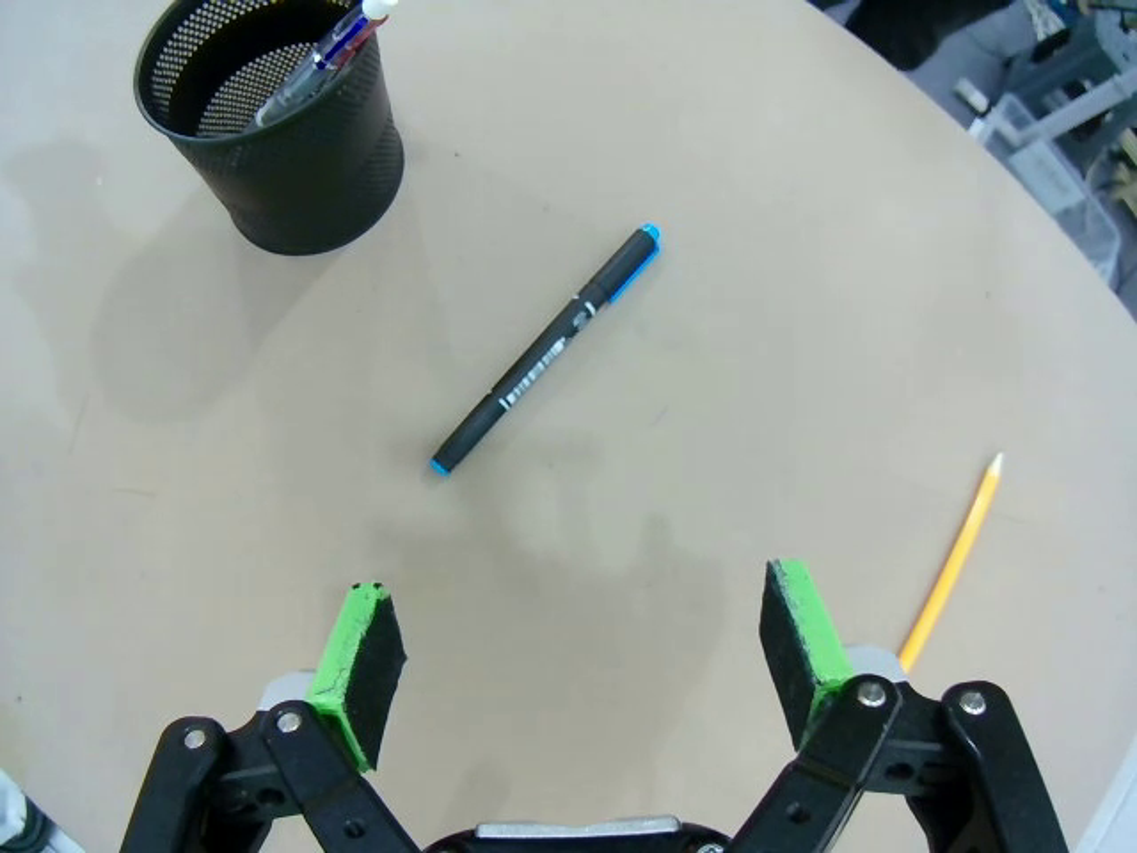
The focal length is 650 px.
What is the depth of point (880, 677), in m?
0.09
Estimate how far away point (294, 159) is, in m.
0.18
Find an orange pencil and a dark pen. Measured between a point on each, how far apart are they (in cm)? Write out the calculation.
Orange pencil: pixel (951, 560), depth ≈ 26.7 cm
Dark pen: pixel (546, 352), depth ≈ 24.5 cm
Gap across the image ≈ 21.1 cm
Depth gap = 26.7 - 24.5 = 2.2 cm
Straight-line distance = sqrt(gap across the image^2 + depth gap^2) = sqrt(21.1^2 + 2.2^2) = 21.2 cm
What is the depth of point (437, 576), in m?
0.24
